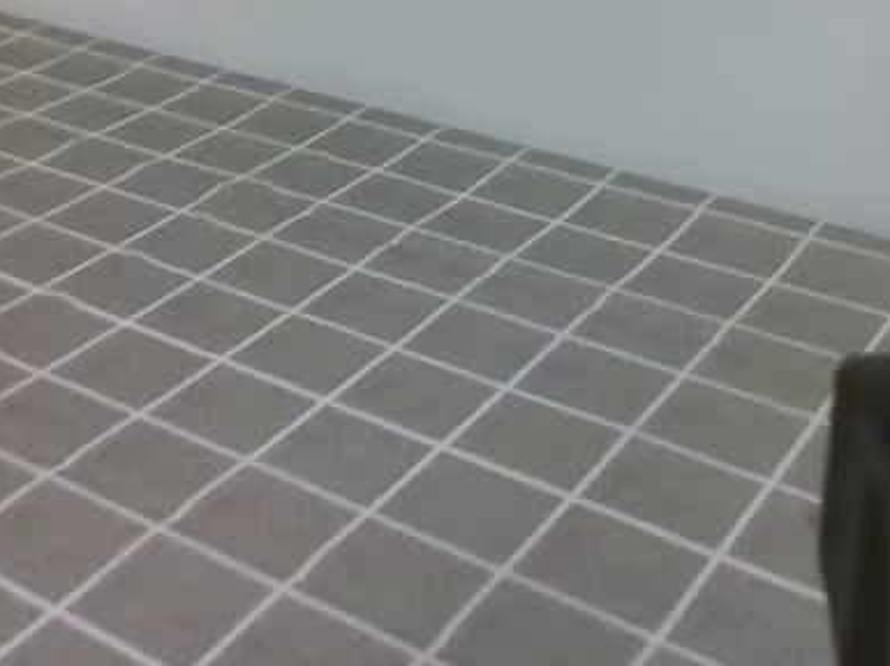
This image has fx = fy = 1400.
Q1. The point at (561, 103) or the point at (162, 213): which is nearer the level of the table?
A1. point at (162, 213)

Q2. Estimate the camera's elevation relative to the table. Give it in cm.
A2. 26.6

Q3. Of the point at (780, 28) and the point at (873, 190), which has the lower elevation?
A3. point at (873, 190)

